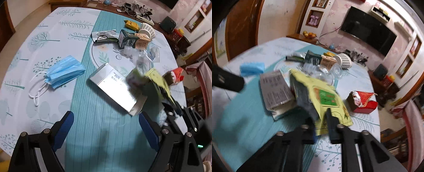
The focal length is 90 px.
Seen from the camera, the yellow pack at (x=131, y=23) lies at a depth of 13 inches.
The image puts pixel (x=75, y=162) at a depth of 5 inches.
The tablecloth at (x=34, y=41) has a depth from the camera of 9 inches.
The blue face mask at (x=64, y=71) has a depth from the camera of 7 inches.
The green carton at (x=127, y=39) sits 10 inches from the camera.
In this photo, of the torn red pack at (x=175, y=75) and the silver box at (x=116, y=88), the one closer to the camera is the silver box.
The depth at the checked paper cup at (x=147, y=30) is 11 inches.
